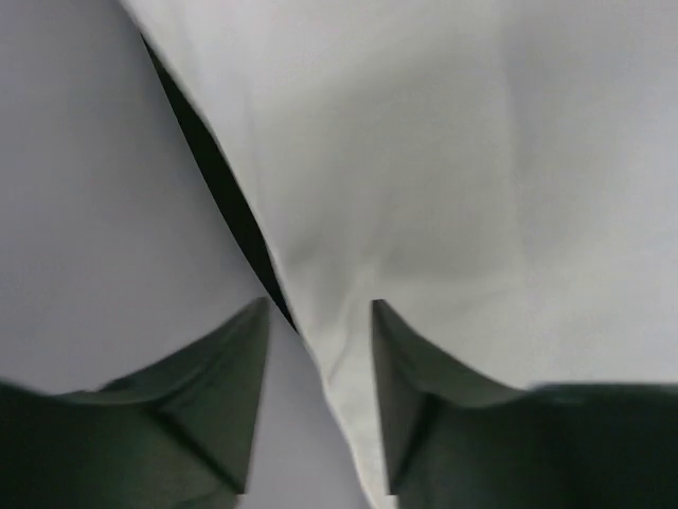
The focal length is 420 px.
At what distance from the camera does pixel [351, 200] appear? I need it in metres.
~0.264 metres
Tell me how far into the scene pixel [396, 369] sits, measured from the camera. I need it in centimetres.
~8.8 centimetres
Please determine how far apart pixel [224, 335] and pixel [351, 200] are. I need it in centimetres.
~17.3 centimetres
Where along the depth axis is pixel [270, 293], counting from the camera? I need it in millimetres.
~342 millimetres
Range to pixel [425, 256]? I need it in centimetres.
~26.8 centimetres
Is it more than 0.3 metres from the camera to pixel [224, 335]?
No
